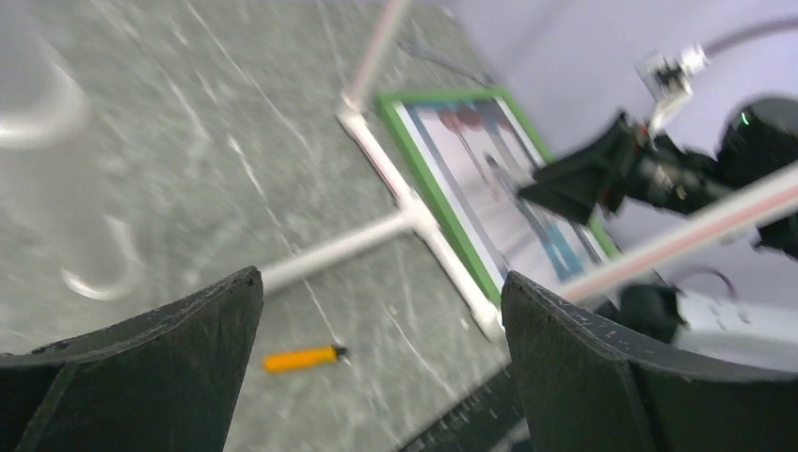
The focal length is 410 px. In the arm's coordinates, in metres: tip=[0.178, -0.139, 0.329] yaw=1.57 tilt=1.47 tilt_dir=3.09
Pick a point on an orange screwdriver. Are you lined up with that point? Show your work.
Orange screwdriver: at (311, 357)
Going straight down, the gripper lands at: (245, 407)
Error right in the picture ≈ 0.055 m
Error up in the picture ≈ 0.051 m
Picture right, in the arm's axes = (cos(yaw), sin(yaw)) = (cos(1.57), sin(1.57)) = (0.001, 1.000)
Picture up, in the arm's axes = (-sin(yaw), cos(yaw)) = (-1.000, 0.001)
Move = error right × picture right + error up × picture up = 0.055 × (0.001, 1.000) + 0.051 × (-1.000, 0.001) = (-0.051, 0.055) m
New position = tip + move = (0.178, -0.139) + (-0.051, 0.055) = (0.127, -0.084) m
Distance to move = √((-0.051)² + 0.055²) = 0.075 m
Lined up (within 0.02 m)? 0.075 ≥ 0.02, so no
